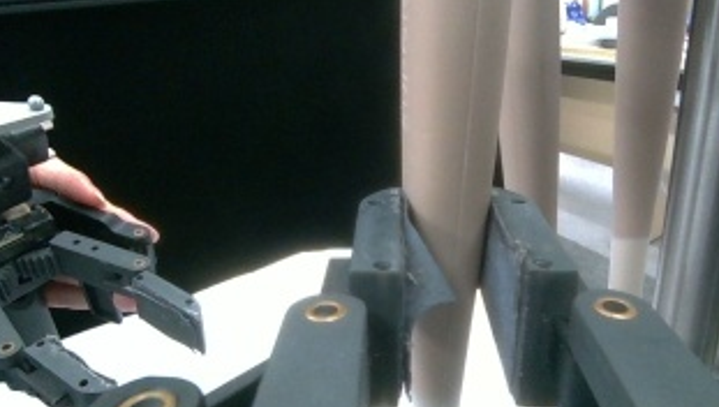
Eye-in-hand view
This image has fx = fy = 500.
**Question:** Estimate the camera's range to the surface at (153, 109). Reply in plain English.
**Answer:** 127 cm or so.

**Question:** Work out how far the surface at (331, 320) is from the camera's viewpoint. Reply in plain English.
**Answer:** Its depth is about 7 cm.

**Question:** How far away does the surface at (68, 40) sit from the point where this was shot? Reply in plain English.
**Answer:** The camera is 114 cm from the surface at (68, 40).

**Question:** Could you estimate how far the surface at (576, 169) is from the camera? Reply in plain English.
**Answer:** Estimated at 247 cm.

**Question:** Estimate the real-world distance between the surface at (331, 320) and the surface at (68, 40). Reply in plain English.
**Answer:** Around 130 cm, point to point.

